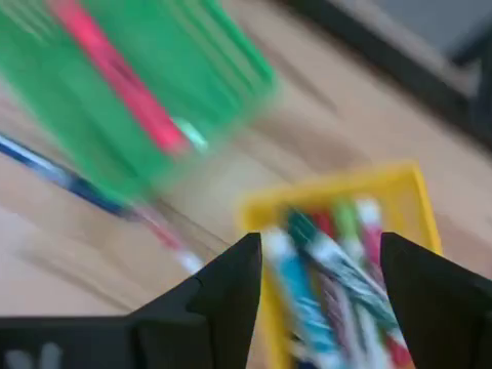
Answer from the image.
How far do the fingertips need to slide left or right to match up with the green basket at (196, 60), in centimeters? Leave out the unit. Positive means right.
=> -7.7
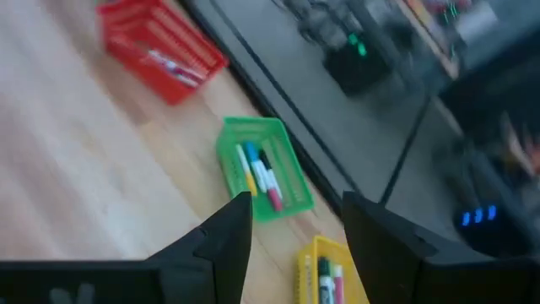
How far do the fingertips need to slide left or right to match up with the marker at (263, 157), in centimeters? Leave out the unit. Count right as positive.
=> -2.3
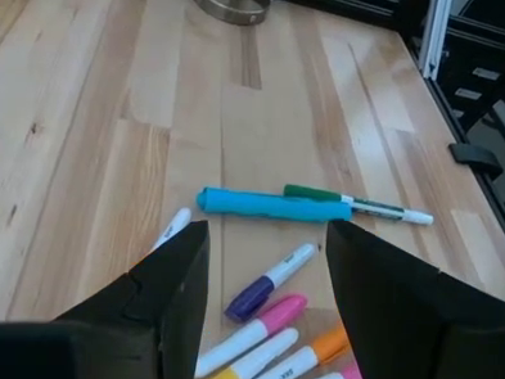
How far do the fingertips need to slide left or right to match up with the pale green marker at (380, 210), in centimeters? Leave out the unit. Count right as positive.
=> 11.2
